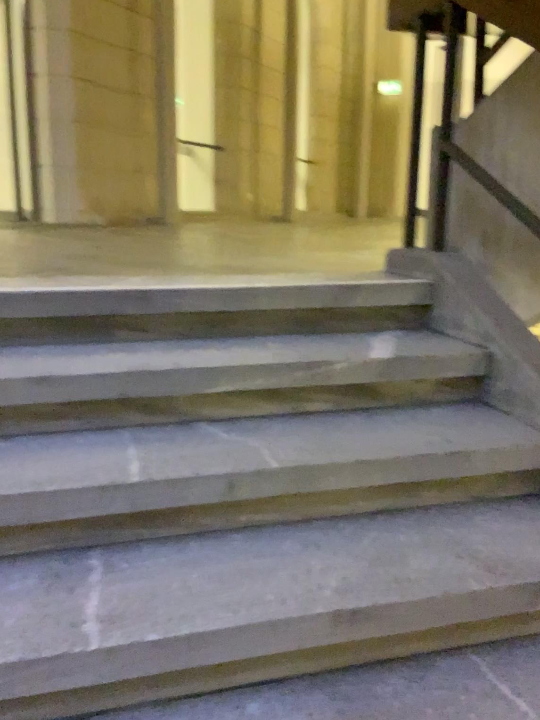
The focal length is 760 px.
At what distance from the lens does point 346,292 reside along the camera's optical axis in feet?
7.48

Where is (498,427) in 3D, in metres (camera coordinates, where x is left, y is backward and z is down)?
(-0.57, -1.90, 0.17)

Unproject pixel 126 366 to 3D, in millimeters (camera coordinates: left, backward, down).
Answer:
(338, -1796, 16)

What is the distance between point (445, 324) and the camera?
2.24 m

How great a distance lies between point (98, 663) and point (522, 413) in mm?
1212

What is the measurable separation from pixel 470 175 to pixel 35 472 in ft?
4.86

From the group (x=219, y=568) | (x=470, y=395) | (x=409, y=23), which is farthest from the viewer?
(x=409, y=23)

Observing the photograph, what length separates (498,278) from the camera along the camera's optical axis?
241 centimetres

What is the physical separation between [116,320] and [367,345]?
70cm

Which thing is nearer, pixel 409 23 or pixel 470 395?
pixel 470 395

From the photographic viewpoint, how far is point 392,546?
61.6 inches

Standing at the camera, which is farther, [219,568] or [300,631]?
[219,568]

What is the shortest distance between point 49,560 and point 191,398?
22.1 inches

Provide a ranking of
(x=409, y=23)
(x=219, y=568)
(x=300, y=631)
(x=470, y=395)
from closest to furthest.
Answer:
(x=300, y=631) < (x=219, y=568) < (x=470, y=395) < (x=409, y=23)

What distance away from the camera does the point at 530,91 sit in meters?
2.17

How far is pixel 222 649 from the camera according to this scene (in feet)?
4.23

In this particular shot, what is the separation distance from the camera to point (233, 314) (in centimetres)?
219

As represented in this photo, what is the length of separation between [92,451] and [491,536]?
886mm

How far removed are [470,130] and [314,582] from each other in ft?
5.18

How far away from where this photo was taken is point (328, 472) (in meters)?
1.65

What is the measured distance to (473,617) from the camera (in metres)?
1.46

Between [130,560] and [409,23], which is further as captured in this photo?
[409,23]

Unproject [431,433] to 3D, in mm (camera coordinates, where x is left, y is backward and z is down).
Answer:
(-389, -1825, 179)
